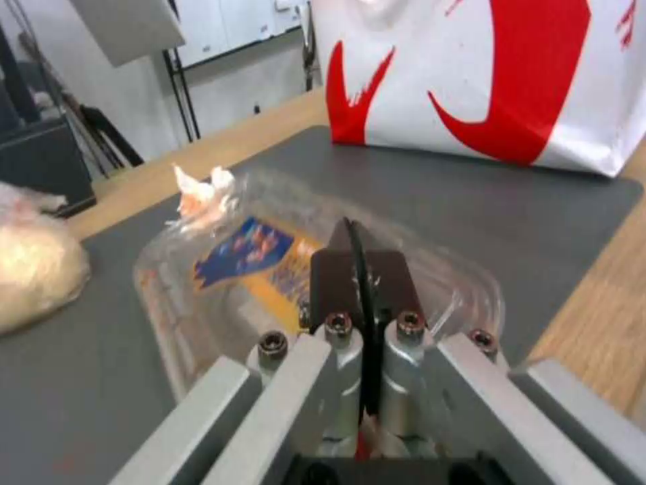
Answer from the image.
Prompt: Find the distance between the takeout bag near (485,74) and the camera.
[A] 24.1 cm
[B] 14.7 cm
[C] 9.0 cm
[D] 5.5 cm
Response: A

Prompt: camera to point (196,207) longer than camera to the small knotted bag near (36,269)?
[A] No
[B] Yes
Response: B

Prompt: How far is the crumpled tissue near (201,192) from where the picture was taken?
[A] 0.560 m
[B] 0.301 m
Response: B

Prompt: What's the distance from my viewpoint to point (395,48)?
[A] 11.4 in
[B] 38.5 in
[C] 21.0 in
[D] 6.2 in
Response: A

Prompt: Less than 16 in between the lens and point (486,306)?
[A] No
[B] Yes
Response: B

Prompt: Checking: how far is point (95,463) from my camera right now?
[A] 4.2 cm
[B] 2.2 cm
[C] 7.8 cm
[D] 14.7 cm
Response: D

